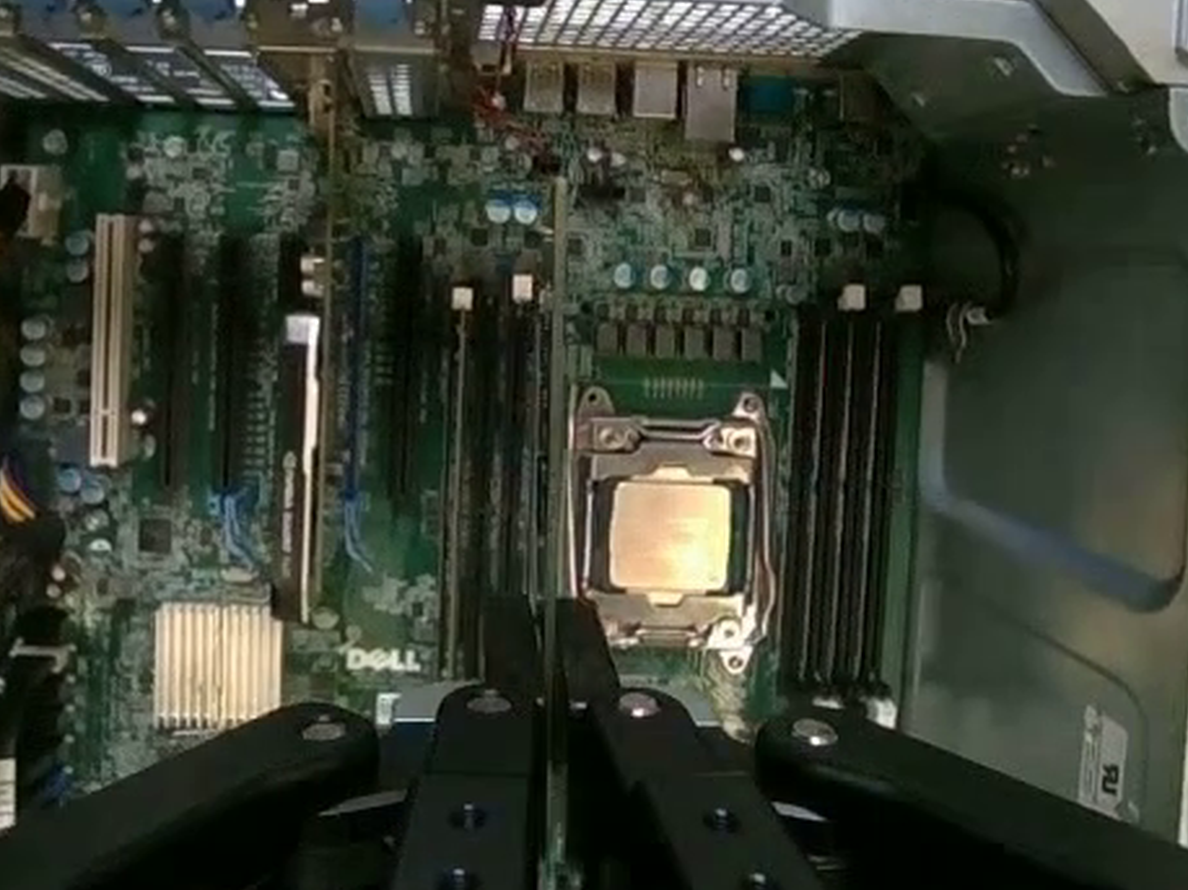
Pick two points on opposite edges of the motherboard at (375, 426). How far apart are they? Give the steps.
Actual size ~ 28.9 cm
Opposite edges: (10, 453), (825, 393)
Size in the image = sqrt((825 - 10)**2 + (453 - 393)**2) = 817 px
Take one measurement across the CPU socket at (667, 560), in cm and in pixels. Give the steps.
Actual size ~ 8.0 cm
Opposite edges: (663, 643), (674, 420)
Size in the image = sqrt((674 - 663)**2 + (643 - 420)**2) = 223 px
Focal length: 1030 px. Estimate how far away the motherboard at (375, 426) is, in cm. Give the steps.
Depth = focal length * actual size / size in the image = 1030 * 28.9 / 817 = 36.4 cm
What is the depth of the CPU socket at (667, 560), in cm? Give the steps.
Depth = focal length * actual size / size in the image = 1030 * 8.0 / 223 = 37.0 cm
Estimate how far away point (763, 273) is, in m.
0.367
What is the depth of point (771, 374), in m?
0.368
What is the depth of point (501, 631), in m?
0.136
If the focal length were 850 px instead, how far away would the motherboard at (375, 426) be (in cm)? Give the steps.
Depth = focal length * actual size / size in the image = 850 * 28.9 / 817 = 30.1 cm
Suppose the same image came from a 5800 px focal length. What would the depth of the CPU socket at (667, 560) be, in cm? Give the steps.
Depth = focal length * actual size / size in the image = 5800 * 8.0 / 223 = 208.1 cm
